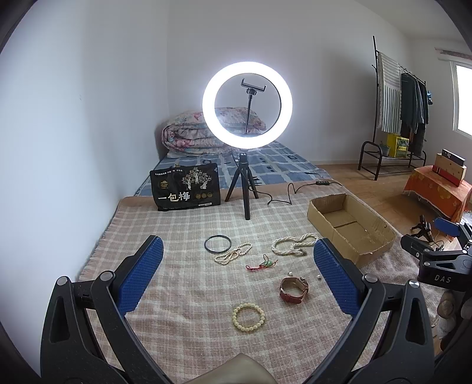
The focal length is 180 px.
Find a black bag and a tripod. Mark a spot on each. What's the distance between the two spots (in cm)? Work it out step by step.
Black bag: pixel (177, 187), depth: about 58.9 cm
Tripod: pixel (243, 169), depth: about 57.0 cm
Gap across the image: about 22.6 cm
Depth gap = 58.9 - 57.0 = 1.9 cm
Total distance = sqrt(gap across the image^2 + depth gap^2) = sqrt(22.6^2 + 1.9^2) = 22.7 cm
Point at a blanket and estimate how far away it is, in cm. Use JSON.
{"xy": [187, 135], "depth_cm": 118.6}
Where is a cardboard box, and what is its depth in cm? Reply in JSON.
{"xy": [359, 234], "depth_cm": 43.8}
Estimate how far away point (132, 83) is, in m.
0.691
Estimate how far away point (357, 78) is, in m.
1.553
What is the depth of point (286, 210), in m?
0.593
